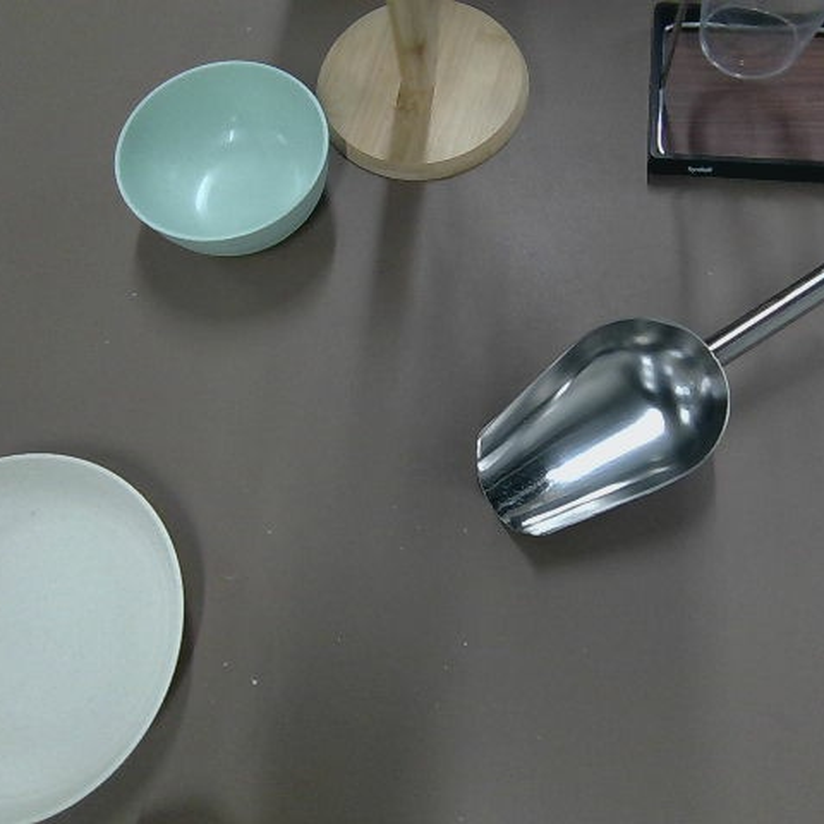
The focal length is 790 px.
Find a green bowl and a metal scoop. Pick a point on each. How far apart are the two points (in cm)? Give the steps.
Green bowl: pixel (224, 146), depth: about 54.1 cm
Metal scoop: pixel (629, 411), depth: about 44.8 cm
Difference in the image plane: about 31.3 cm
Depth difference = 54.1 - 44.8 = 9.3 cm
Straight-line distance = sqrt(difference in the image plane^2 + depth difference^2) = sqrt(31.3^2 + 9.3^2) = 32.7 cm
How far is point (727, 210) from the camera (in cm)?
52.0
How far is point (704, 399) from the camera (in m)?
0.437
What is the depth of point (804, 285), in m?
0.443
